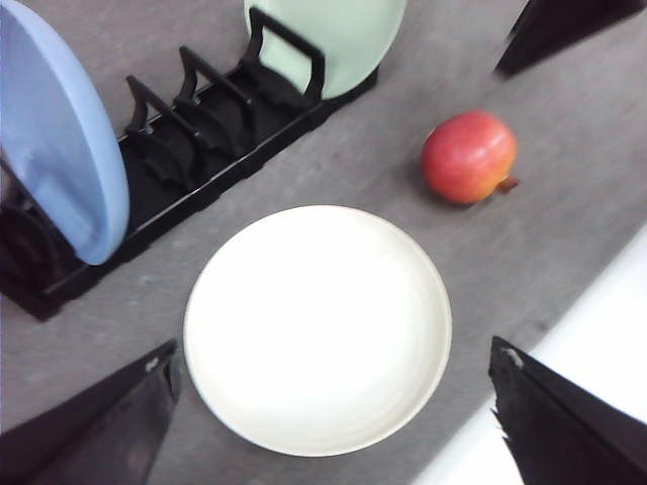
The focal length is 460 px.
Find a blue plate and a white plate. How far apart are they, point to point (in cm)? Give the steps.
Blue plate: at (59, 143), depth ≈ 38.6 cm
White plate: at (317, 320), depth ≈ 37.8 cm
Gap across the image ≈ 26.2 cm
Depth gap = 38.6 - 37.8 = 0.8 cm
Straight-line distance = sqrt(gap across the image^2 + depth gap^2) = sqrt(26.2^2 + 0.8^2) = 26.2 cm
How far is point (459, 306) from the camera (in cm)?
39.2
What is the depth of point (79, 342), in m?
0.372
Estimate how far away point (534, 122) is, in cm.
50.1
